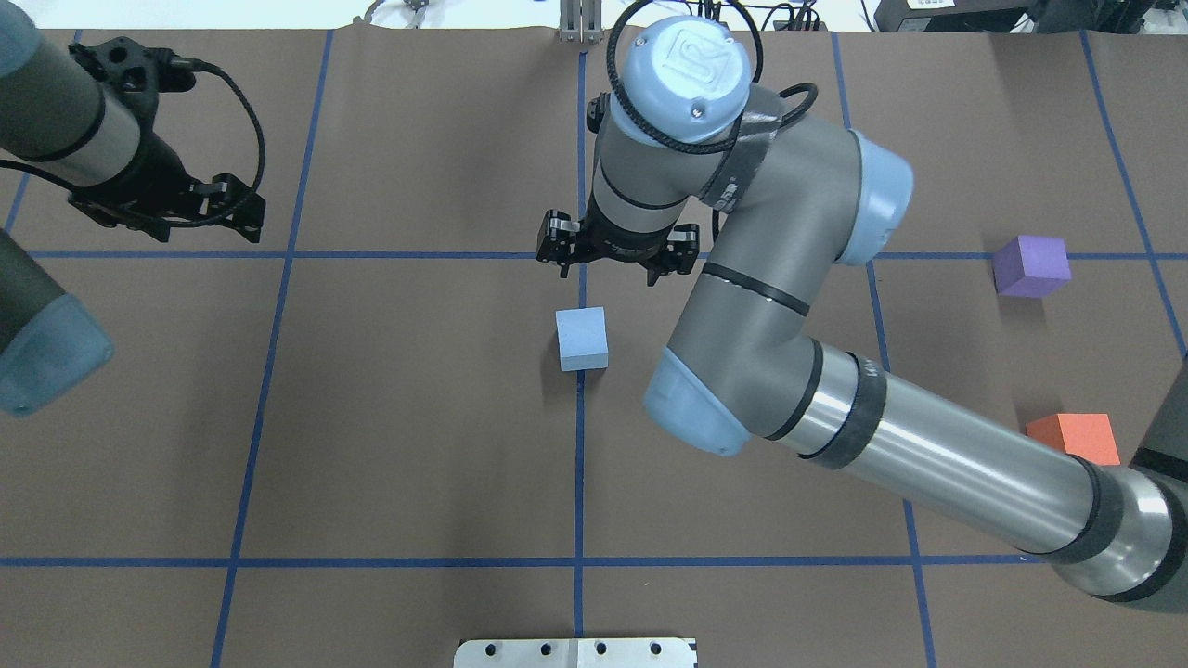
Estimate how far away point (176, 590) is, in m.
0.736
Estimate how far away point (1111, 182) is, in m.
0.949
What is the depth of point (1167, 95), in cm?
101.9
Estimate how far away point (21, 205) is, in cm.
90.3
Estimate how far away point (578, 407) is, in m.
0.824
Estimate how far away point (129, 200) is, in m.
0.514
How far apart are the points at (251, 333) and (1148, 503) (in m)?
0.934
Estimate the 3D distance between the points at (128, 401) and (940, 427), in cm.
90.7
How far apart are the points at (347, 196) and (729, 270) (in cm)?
70.1
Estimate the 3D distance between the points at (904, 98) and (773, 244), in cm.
76.7
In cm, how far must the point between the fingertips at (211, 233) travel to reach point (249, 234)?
5.5
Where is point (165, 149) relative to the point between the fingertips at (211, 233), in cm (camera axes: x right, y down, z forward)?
3.8, -4.9, -12.7
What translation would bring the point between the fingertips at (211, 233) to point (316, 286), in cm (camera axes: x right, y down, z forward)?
1.1, 3.7, 22.3
